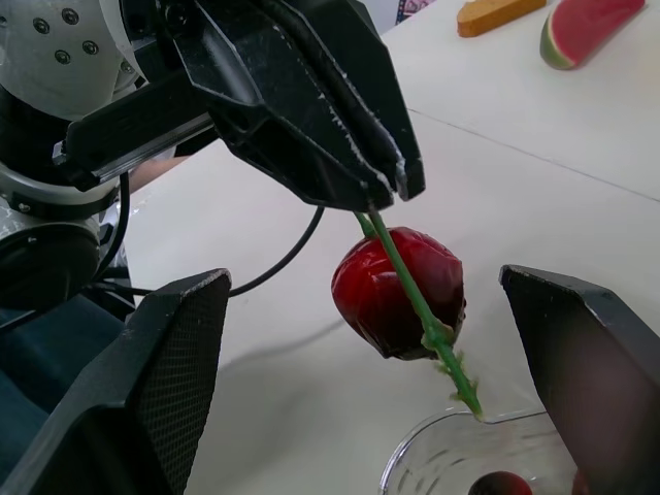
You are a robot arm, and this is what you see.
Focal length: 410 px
Question: What's the spatial distance between the spot at [69, 41] and the spot at [613, 330], in inches? No need to be exact.
Answer: The Euclidean distance from the spot at [69, 41] to the spot at [613, 330] measures 8 inches.

Question: What's the spatial distance between the spot at [497, 20] and the spot at [137, 278], in inches? No need to be exact.
Answer: The Euclidean distance from the spot at [497, 20] to the spot at [137, 278] measures 22 inches.

Question: What's the spatial distance between the spot at [117, 93] and the spot at [296, 419], in inches? No need to be exact.
Answer: The Euclidean distance from the spot at [117, 93] to the spot at [296, 419] measures 8 inches.

